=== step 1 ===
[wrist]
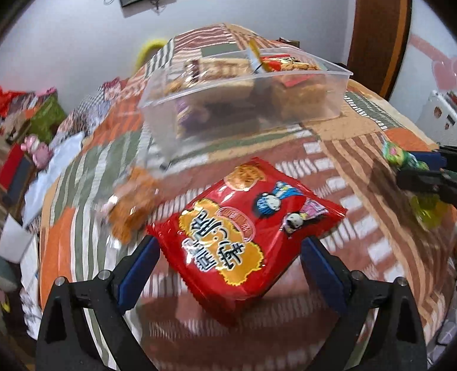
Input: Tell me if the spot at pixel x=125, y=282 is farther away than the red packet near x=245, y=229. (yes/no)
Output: No.
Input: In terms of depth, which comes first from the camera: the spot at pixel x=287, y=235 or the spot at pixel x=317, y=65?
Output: spot at pixel x=287, y=235
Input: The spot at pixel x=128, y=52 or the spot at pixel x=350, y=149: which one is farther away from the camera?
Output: spot at pixel x=128, y=52
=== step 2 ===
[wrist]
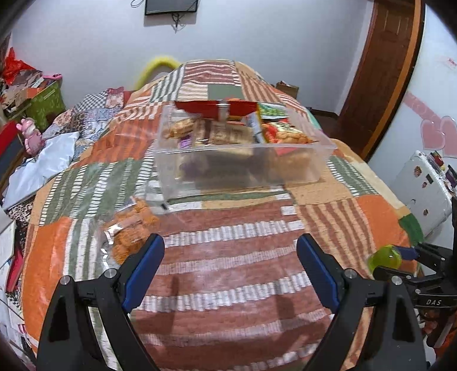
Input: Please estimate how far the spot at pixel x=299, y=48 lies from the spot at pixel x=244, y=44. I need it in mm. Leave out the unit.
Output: 563
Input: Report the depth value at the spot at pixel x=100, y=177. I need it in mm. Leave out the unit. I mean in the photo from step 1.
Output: 200
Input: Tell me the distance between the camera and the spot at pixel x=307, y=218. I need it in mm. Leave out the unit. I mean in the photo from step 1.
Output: 107
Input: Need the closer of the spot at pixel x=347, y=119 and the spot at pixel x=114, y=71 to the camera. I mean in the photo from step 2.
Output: spot at pixel x=114, y=71
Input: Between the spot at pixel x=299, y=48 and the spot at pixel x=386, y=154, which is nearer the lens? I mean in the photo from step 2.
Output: spot at pixel x=386, y=154
